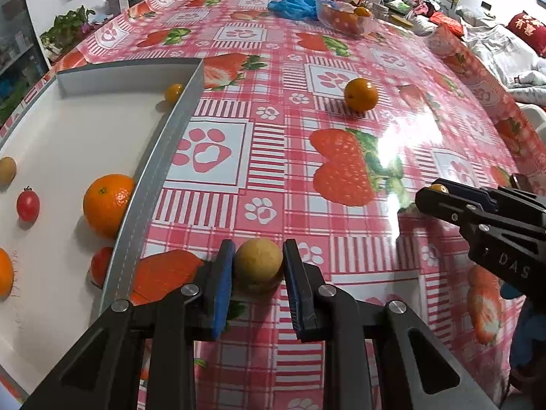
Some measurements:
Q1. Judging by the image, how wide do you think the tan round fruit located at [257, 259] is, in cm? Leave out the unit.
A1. 2.2

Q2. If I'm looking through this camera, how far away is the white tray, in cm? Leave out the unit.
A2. 18.4

